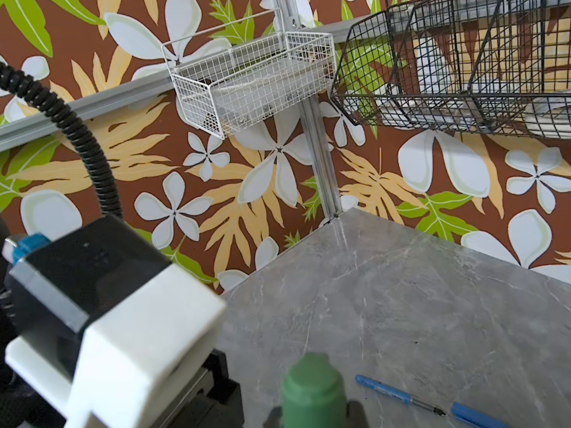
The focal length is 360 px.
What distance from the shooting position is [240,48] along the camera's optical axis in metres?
0.713

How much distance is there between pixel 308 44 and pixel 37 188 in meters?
0.531

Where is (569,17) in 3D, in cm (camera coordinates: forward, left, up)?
(38.8, -31.3, 20.2)

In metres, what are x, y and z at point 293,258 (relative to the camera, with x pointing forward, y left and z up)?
(0.809, -0.021, -0.093)

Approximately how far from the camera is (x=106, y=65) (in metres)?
0.620

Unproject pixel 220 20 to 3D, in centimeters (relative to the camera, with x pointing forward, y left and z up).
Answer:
(70.6, 12.1, 34.3)

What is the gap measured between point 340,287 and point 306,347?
0.453ft

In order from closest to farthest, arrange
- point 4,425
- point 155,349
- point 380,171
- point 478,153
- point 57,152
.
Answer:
1. point 155,349
2. point 4,425
3. point 478,153
4. point 57,152
5. point 380,171

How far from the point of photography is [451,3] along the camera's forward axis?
0.467 meters

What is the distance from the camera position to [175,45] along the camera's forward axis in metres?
0.672

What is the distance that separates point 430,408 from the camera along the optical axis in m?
0.437

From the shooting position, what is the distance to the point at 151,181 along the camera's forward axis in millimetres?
704

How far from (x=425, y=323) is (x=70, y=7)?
2.318ft

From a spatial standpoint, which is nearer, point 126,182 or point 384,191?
point 126,182

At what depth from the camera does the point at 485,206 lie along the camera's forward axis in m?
0.601

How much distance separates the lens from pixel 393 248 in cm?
73.0

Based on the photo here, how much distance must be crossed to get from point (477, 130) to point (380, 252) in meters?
0.368

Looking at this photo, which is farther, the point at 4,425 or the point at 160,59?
the point at 160,59

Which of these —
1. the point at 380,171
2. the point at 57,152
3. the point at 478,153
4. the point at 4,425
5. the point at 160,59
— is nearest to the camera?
the point at 4,425

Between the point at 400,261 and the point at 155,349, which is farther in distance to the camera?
the point at 400,261

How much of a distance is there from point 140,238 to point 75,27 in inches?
24.38

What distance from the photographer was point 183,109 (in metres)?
0.683
